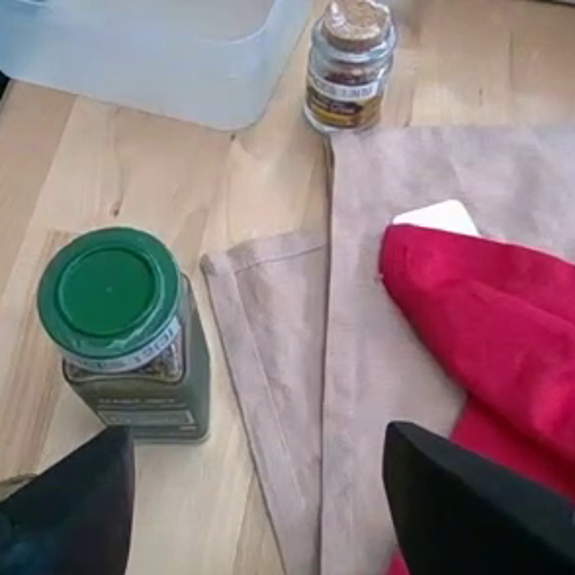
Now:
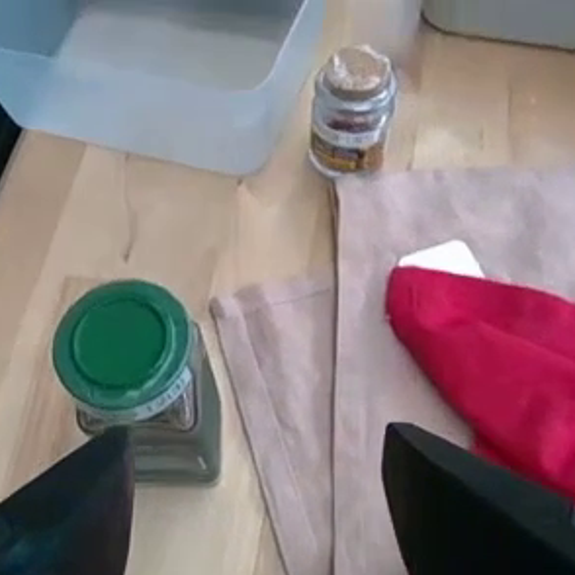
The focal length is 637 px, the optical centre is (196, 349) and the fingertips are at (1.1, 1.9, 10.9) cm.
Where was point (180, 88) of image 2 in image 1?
[173, 37]
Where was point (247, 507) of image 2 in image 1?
[235, 463]
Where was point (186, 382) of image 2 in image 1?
[175, 333]
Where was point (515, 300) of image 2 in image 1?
[511, 260]
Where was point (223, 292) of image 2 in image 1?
[214, 248]
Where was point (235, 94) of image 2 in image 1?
[229, 44]
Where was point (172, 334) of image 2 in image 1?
[161, 283]
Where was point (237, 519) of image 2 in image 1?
[225, 475]
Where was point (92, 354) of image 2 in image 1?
[78, 302]
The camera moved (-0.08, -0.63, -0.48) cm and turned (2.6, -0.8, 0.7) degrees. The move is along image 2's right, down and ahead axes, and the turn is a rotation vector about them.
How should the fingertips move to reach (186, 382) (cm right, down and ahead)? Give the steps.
Match in image 1: (175, 333)
Lens distortion: small
With the camera's turn undone = (175, 333) rotated by (-2.6, 0.8, -0.7) degrees = (184, 362)
Disparity in y = 362 - 382 = -20 px
Pixels from centre = 362 - 349 = 13 px
Depth = (focal length * move down - pixels from centre * move ahead) / disparity = (637 * (-0.63) - 13 * (-0.48)) / (-20) = (-401.31 - (-6.24)) / (-20) = -395.07 / (-20) = 19.8 cm
Right of the camera = (x - centre x) * depth / focal length = (186 - 196) * 19.8 / 637 = -0.3 cm
Down from the camera = (y - centre y) * depth / focal length = (382 - 349) * 19.8 / 637 = 1.0 cm
From the fingertips = (right, down, depth) - fingertips = (-0.3, 1.0, 19.8) - (1.1, 1.9, 10.9) = (-1.4, -0.9, 8.9) cm
Would the fingertips close on that exact spot? no
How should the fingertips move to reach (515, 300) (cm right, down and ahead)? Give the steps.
Match in image 1: (511, 260)
Lens distortion: small
With the camera's turn undone = (511, 260) rotated by (-2.6, 0.8, -0.7) degrees = (519, 285)
Disparity in y = 285 - 300 = -15 px
Pixels from centre = 285 - 349 = -64 px
Depth = (focal length * move down - pixels from centre * move ahead) / disparity = (637 * (-0.63) - (-64) * (-0.48)) / (-15) = (-401.31 - 30.72) / (-15) = -432.03 / (-15) = 28.8 cm
Right of the camera = (x - centre x) * depth / focal length = (515 - 196) * 28.8 / 637 = 14.4 cm
Down from the camera = (y - centre y) * depth / focal length = (300 - 349) * 28.8 / 637 = -2.2 cm
From the fingertips = (right, down, depth) - fingertips = (14.4, -2.2, 28.8) - (1.1, 1.9, 10.9) = (13.3, -4.1, 17.9) cm
Would the fingertips close on that exact spot? no
